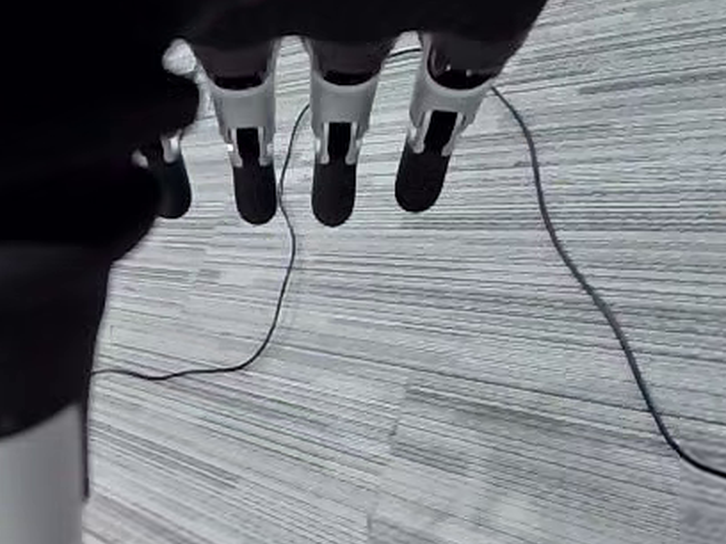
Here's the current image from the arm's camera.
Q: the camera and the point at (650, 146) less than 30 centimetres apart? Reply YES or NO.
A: NO
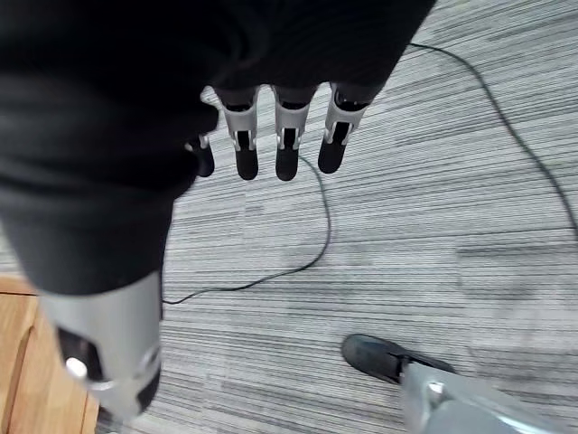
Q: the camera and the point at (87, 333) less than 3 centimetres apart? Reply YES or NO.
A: NO
